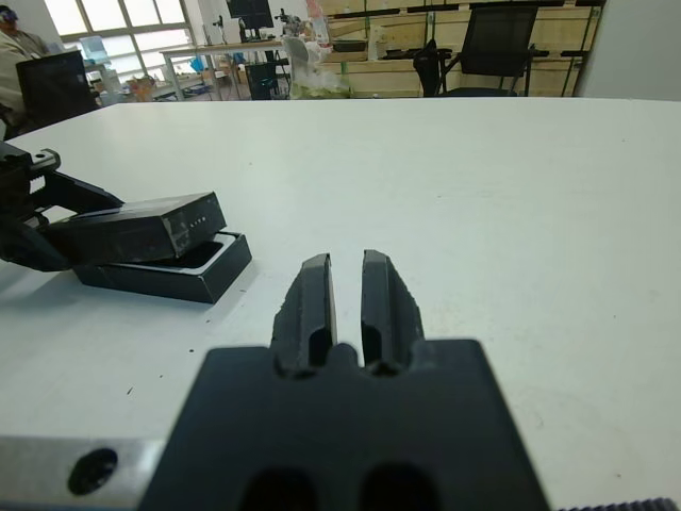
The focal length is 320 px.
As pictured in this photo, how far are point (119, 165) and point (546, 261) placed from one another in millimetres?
501

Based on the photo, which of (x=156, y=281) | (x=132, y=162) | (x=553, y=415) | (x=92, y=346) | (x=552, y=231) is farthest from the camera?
(x=132, y=162)

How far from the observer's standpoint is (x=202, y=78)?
367.4 cm

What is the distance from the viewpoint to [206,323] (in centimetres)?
17.9

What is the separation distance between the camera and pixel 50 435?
13.0cm

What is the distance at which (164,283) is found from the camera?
0.19 meters

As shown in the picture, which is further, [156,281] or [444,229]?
[444,229]

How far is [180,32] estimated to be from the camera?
4029 millimetres

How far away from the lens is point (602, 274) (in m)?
0.19

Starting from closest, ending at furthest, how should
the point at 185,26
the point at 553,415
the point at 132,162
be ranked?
the point at 553,415
the point at 132,162
the point at 185,26

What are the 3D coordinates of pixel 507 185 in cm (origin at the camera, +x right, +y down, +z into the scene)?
(14.4, -8.1, 29.3)

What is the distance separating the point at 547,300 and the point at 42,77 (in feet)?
8.16

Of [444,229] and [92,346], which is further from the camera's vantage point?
[444,229]

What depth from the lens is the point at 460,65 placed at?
2069 mm

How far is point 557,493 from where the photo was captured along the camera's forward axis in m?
0.10

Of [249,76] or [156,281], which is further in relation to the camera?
[249,76]

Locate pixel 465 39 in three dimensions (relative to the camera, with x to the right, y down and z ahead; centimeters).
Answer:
(69.6, -142.4, 191.4)

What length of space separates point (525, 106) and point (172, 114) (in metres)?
0.67

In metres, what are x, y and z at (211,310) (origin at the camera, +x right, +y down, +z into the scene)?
(-0.083, 0.022, 0.187)

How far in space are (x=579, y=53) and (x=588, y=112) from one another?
2.17m

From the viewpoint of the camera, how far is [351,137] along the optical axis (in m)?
0.44

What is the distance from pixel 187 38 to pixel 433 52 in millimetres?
3855

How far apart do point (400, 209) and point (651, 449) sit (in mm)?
211
